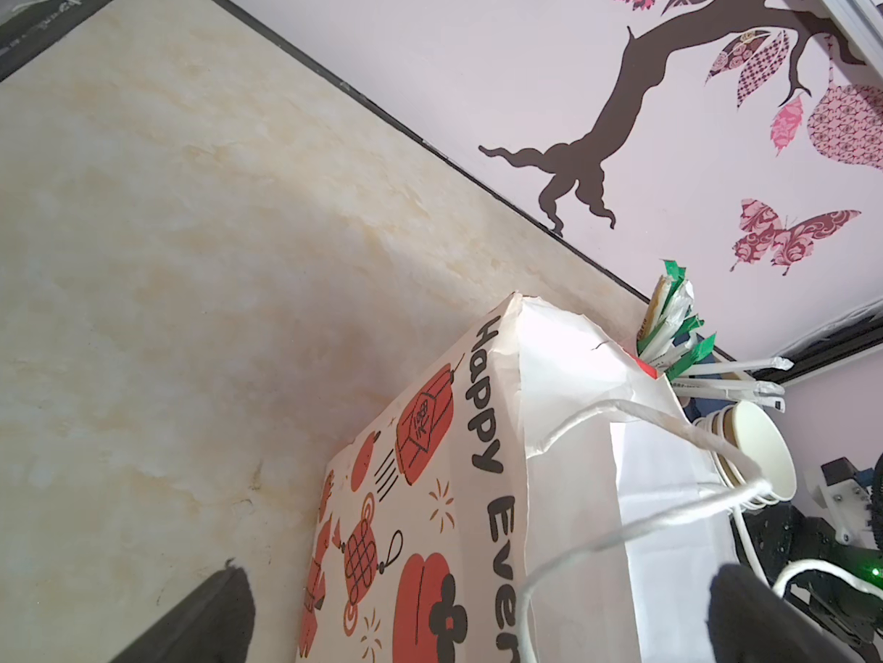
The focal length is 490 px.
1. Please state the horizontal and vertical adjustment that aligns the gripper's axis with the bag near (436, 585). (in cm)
Shift 1.6 cm left and 9.7 cm down.
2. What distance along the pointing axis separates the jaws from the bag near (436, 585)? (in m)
About 0.074 m, forward only.
